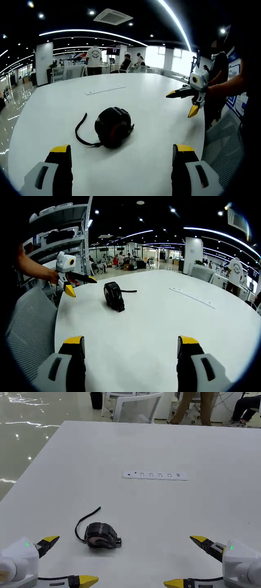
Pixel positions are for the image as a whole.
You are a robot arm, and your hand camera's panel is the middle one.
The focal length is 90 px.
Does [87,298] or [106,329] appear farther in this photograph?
[87,298]

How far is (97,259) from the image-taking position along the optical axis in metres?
5.402

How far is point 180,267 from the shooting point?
15.848 ft

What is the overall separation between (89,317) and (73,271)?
20.2cm

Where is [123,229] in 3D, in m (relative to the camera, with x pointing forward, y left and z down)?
(3.825, 0.506, -3.933)

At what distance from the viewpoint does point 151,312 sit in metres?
0.276

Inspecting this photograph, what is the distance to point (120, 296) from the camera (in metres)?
0.284

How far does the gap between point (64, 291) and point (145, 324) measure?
1.870ft

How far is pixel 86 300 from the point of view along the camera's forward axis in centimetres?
35.2

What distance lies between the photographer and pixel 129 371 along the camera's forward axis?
117mm

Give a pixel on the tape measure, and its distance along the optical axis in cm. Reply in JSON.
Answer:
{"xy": [114, 296], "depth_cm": 27.2}

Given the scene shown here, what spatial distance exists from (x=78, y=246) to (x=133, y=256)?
4475mm

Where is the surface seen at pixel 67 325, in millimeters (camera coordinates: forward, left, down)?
(211, 208, 90)

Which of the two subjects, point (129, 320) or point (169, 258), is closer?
point (129, 320)

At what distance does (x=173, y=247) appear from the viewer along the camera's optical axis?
506.1cm

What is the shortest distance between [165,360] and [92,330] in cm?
19.3

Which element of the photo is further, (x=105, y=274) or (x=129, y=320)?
(x=105, y=274)

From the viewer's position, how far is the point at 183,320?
0.233 metres
